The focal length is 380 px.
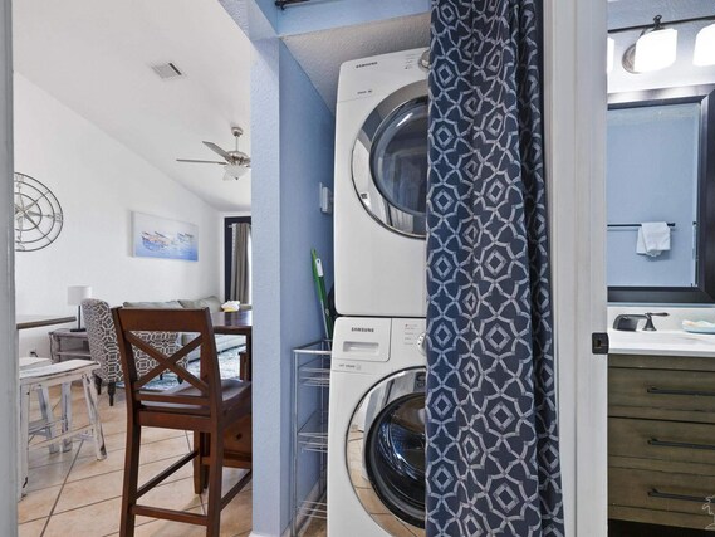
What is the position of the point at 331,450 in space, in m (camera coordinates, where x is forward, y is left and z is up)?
(1.30, 0.09, -0.63)

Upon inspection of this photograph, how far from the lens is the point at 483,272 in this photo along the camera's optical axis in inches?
40.4

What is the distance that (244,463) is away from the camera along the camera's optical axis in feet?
6.18

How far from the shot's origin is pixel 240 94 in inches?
139

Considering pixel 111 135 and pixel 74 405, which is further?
pixel 111 135

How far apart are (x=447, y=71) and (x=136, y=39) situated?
3047mm

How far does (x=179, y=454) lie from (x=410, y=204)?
7.06 feet

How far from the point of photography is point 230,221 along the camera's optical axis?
7061 millimetres

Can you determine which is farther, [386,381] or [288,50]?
[288,50]

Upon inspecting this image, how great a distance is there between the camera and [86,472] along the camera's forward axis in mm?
2199

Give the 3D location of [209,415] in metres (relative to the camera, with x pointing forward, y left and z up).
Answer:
(1.44, 0.56, -0.56)

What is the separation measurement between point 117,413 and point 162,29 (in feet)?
10.0

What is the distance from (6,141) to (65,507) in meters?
2.03

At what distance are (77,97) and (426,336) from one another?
183 inches

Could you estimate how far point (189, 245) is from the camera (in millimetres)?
6108

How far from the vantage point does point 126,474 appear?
1.45 metres

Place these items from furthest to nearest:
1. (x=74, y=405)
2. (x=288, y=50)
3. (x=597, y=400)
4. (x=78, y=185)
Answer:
(x=78, y=185) > (x=74, y=405) > (x=288, y=50) > (x=597, y=400)

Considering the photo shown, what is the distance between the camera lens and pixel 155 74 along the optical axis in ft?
11.3

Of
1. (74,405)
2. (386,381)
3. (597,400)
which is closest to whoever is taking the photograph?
(597,400)

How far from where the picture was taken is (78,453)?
2.45 m

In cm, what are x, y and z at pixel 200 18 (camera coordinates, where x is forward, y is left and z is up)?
(268, 110, 175)

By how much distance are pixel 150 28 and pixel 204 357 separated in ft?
8.98
